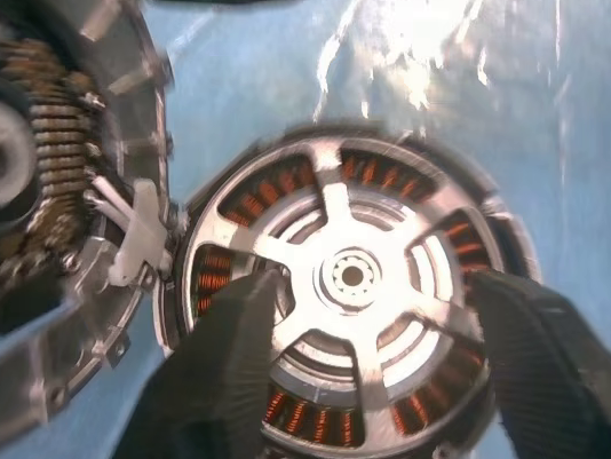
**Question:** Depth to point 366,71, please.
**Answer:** 8.4in or so.

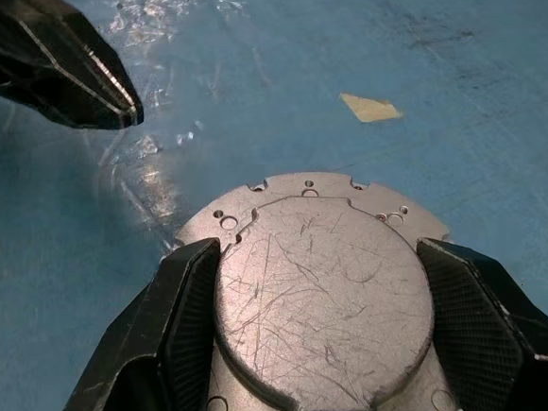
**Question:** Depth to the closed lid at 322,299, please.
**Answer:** 3.3in or so.

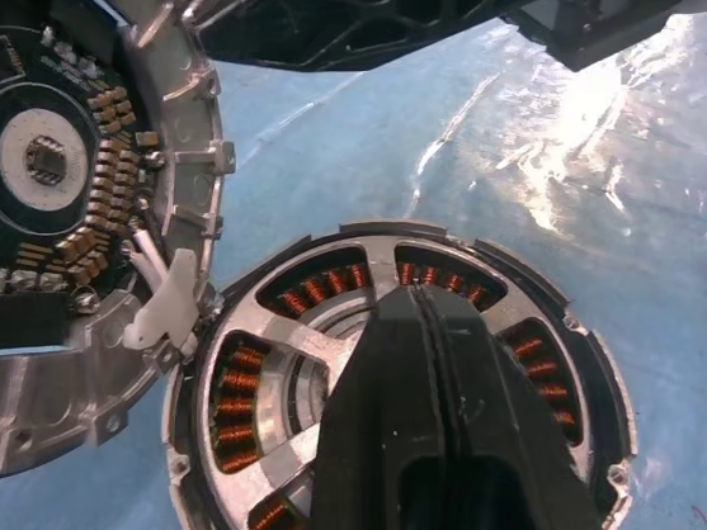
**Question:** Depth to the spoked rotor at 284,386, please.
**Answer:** 4.4in or so.

